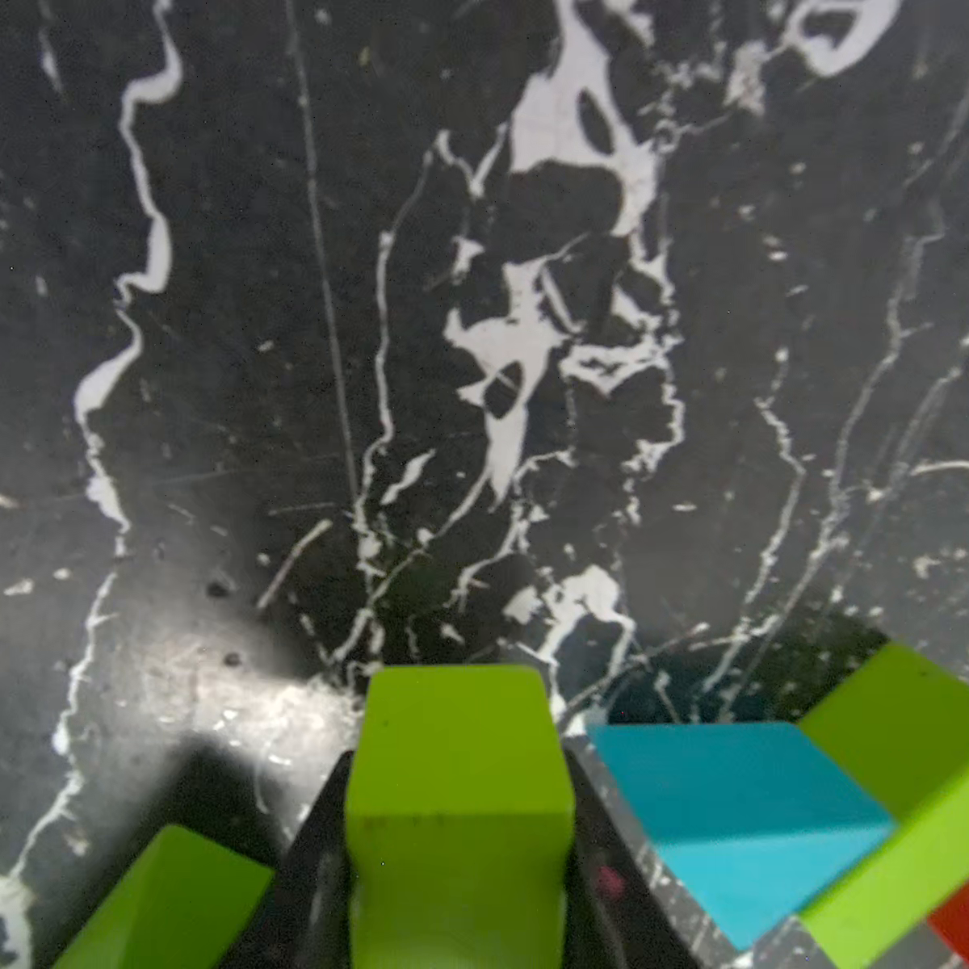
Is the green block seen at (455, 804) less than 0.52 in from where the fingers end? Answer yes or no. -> No
